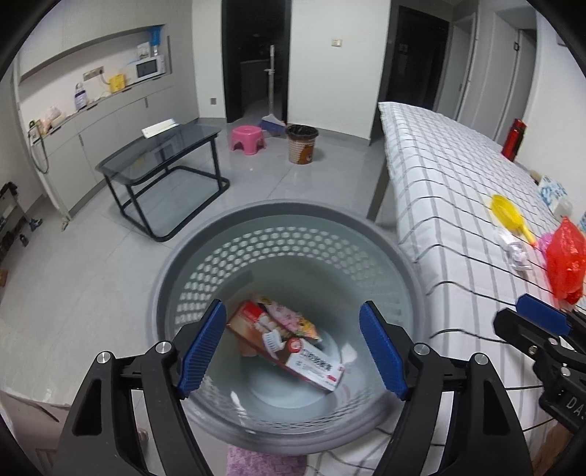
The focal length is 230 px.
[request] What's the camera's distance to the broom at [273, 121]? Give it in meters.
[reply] 1.964 m
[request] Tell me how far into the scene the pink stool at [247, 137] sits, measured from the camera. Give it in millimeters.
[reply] 1745 mm
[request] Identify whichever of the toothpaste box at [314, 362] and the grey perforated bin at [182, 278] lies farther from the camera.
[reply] the toothpaste box
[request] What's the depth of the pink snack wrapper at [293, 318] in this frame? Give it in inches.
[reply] 14.1 in
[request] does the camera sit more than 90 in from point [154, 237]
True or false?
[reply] false
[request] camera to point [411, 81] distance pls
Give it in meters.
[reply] 2.393 m
